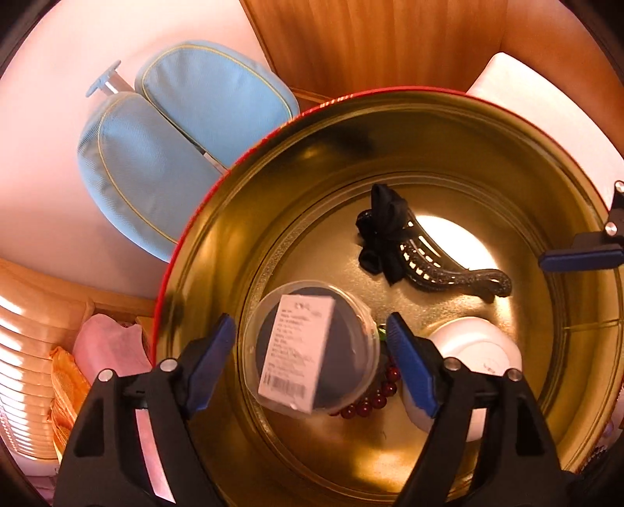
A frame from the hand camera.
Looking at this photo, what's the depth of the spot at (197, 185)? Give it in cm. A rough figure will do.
41 centimeters.

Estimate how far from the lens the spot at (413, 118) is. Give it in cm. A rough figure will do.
11 centimeters.

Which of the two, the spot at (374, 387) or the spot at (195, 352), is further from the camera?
The spot at (374, 387).

